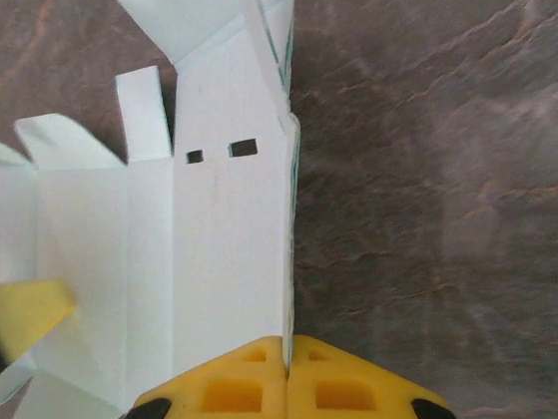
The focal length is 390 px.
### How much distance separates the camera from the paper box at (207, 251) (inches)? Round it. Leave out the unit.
7

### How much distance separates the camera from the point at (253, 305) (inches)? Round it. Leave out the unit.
6

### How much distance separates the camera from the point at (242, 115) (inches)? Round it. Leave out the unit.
6

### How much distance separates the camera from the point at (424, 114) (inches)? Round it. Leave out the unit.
5

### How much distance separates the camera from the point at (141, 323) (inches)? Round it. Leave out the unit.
8

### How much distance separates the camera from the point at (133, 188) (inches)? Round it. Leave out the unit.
8

